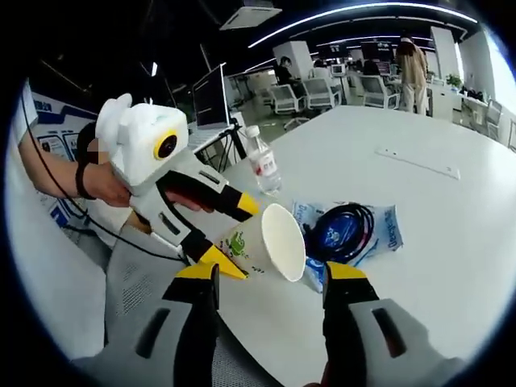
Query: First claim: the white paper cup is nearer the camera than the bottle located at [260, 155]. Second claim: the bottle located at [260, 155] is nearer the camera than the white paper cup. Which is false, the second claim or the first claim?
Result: the second claim
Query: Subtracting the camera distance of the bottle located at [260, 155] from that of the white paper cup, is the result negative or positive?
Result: negative
